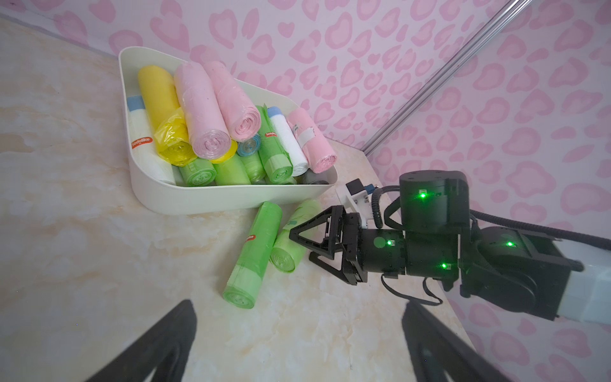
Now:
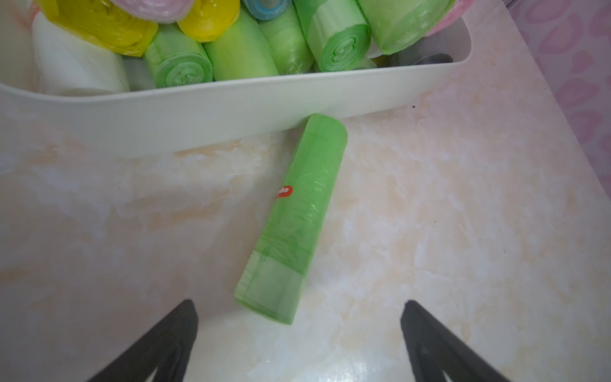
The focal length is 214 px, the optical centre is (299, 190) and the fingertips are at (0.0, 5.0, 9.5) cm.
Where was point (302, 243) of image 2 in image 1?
[261, 262]
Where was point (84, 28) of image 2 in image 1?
[166, 155]
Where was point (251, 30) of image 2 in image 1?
[238, 160]
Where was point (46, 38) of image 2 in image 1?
[148, 157]
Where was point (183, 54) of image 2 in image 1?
[206, 168]
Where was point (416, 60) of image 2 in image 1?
[313, 182]
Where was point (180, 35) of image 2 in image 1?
[206, 160]
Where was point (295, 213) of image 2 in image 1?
[257, 247]
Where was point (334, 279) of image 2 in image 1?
[275, 292]
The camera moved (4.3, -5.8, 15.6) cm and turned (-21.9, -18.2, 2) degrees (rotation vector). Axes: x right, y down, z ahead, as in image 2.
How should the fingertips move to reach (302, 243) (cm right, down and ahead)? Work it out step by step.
Match in image 1: (261, 262)
Lens distortion: small, but non-square pixels can throw off triangulation
Estimated depth ≈ 14.5 cm
Right of the camera ≈ 0.3 cm
Down from the camera ≈ 3.4 cm
From the fingertips = (right, down, depth) - fingertips = (0.3, 3.4, 14.5) - (0.0, 5.0, 9.5) = (0.3, -1.6, 5.0) cm
Between the fingers? no
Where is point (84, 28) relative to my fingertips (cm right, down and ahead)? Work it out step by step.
Match in image 1: (166, 155)
Lens distortion: small
Without the rotation = (166, 155) rotated by (21.9, 18.2, -2) degrees = (234, 76)
Shift in x = 234 - 84 = 150 px
Pixels from centre = 234 - 299 = -65 px
Depth = (focal length × move right - pixels from centre × move ahead) / shift = (214 × 4.3 - (-65) × 15.6) / 150 = (920.2 - (-1014)) / 150 = 1934.2 / 150 = 12.9 cm
Right of the camera ≈ -13.0 cm
Down from the camera ≈ -9.2 cm
From the fingertips = (right, down, depth) - fingertips = (-13.0, -9.2, 12.9) - (0.0, 5.0, 9.5) = (-13.0, -14.2, 3.4) cm
Between the fingers? no
